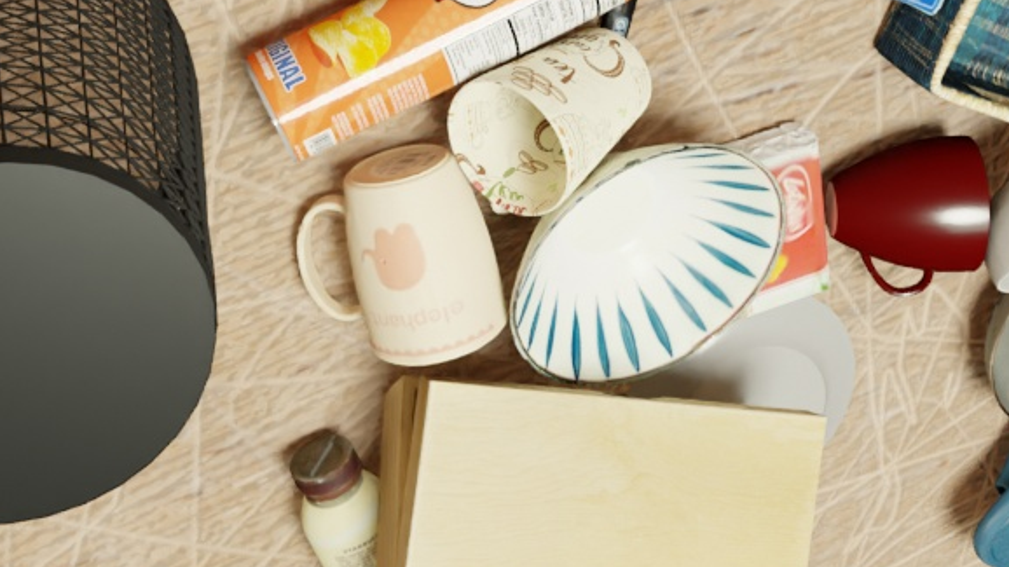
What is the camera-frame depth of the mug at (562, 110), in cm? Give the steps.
Edge pixels: (461, 172), (651, 76)
Real size parallel to the image plane ≈ 11.9 cm
Size in the image = √((651 − 461)² + (172 − 76)²) = 213 px
Focal length ≈ 1600 px
Depth = focal length × real size / size in the image = 1600 × 11.9 / 213 = 89.4 cm
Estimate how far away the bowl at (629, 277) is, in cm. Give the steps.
Edge pixels: (530, 364), (755, 161)
Real size parallel to the image plane ≈ 17.8 cm
Size in the image = √((755 − 530)² + (364 − 161)²) = 303 px
Depth = focal length × real size / size in the image = 1600 × 17.8 / 303 = 94.0 cm
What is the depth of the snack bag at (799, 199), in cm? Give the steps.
Edge pixels: (774, 126), (789, 303)
Real size parallel to the image plane ≈ 11.1 cm
Size in the image = √((789 − 774)² + (303 − 126)²) = 178 px
Depth = focal length × real size / size in the image = 1600 × 11.1 / 178 = 99.8 cm
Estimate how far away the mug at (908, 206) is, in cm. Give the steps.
Edge pixels: (826, 215), (991, 215)
Real size parallel to the image plane ≈ 10.5 cm
Size in the image = 991 − 826 = 165 px
Depth = focal length × real size / size in the image = 1600 × 10.5 / 165 = 101.8 cm
